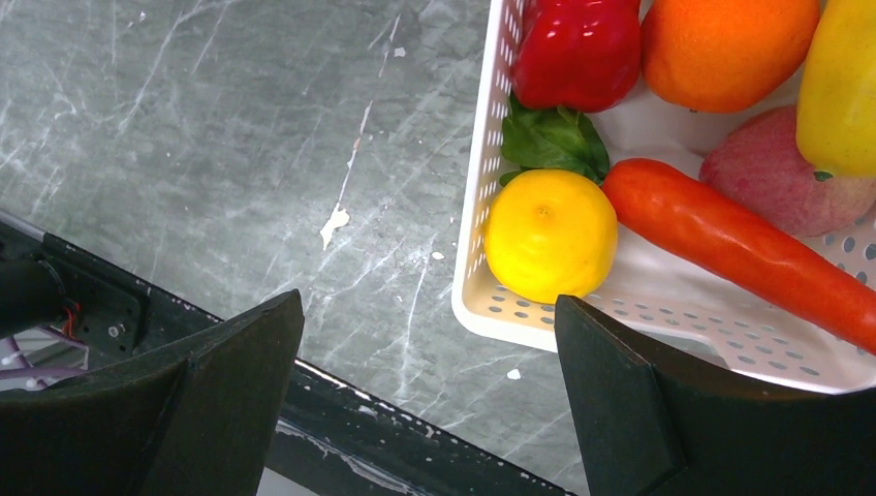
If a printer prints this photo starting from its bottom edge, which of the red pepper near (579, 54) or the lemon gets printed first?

the lemon

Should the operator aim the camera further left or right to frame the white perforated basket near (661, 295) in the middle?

right

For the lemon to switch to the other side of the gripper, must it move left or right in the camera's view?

left

